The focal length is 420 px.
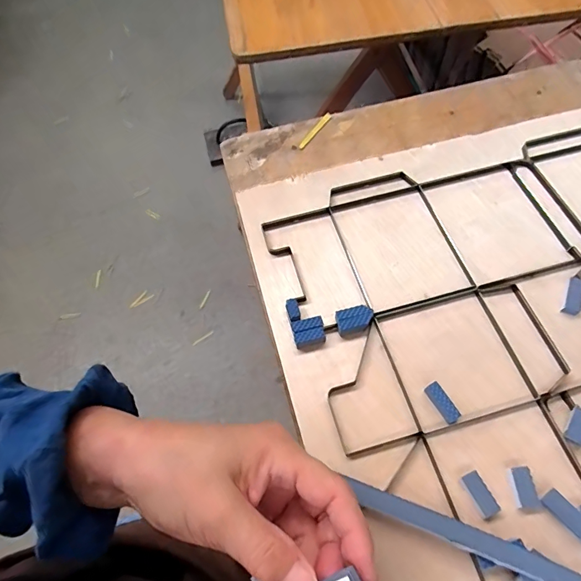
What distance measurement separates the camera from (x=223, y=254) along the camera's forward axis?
1330 millimetres

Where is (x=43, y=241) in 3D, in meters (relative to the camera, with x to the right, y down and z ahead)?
(-0.797, -0.158, 1.345)

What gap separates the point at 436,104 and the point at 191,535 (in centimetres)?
48.3

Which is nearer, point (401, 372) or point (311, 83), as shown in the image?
point (401, 372)

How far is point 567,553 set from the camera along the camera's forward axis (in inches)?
9.86

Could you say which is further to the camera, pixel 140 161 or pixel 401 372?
pixel 140 161

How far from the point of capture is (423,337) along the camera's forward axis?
1.070 feet

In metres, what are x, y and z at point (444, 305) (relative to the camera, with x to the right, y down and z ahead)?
(0.124, 0.012, 0.336)

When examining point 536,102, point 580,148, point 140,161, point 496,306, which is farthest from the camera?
point 140,161

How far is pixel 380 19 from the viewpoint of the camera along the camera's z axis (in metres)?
0.609

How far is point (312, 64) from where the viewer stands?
5.704 feet

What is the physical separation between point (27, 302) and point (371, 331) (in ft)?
4.335

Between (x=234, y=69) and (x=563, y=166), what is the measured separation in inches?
60.40

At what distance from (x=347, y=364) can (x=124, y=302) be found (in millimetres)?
1089

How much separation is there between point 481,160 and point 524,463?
0.277 m

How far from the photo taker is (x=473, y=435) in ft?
0.936

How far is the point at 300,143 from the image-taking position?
1.506 ft

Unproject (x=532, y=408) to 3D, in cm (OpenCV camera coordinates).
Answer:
(17.1, 8.3, 29.4)

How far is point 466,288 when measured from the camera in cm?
33.6

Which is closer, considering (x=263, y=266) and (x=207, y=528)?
(x=207, y=528)

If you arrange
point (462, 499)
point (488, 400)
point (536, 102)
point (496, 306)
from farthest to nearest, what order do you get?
1. point (536, 102)
2. point (496, 306)
3. point (488, 400)
4. point (462, 499)

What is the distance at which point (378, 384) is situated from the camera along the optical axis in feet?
1.012

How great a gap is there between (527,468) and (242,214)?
11.88 inches
